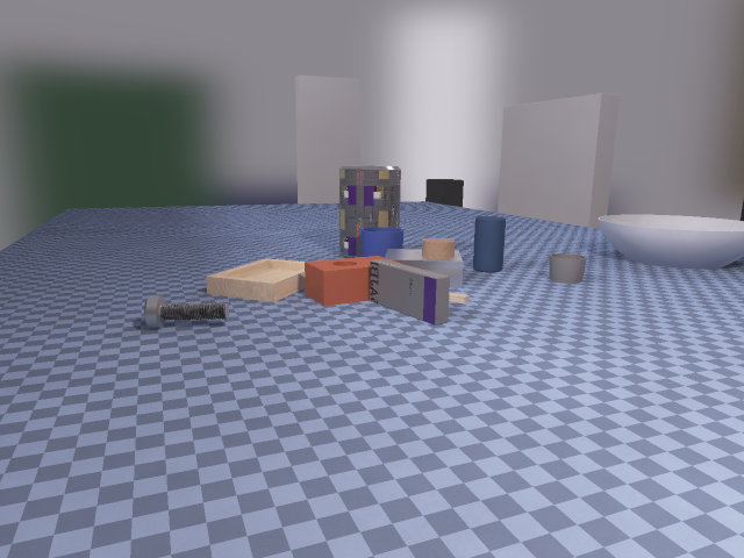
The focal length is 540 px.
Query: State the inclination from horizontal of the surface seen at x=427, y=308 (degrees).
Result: 90 degrees.
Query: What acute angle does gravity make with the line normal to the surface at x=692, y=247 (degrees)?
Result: 55 degrees.
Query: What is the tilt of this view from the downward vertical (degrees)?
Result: 78 degrees.
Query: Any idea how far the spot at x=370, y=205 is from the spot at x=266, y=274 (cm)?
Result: 16.5 cm.
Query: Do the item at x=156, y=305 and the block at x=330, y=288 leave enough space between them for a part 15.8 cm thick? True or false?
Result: False.
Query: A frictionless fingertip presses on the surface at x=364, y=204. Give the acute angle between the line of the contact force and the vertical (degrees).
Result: 90 degrees.
